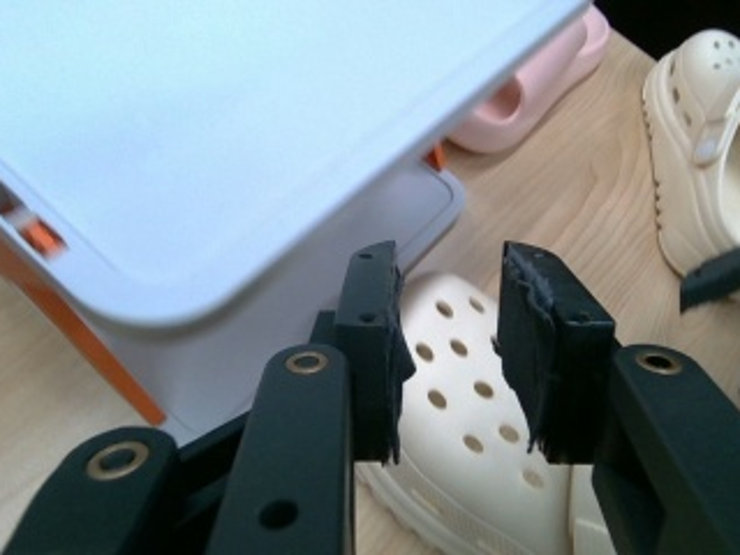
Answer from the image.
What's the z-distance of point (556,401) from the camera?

roughly 7.4cm

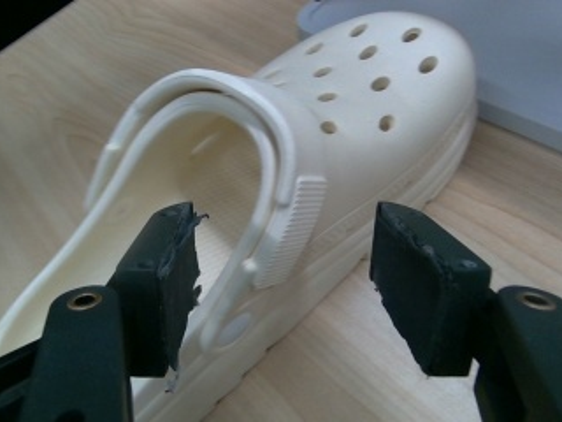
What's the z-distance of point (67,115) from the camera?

roughly 28.7cm

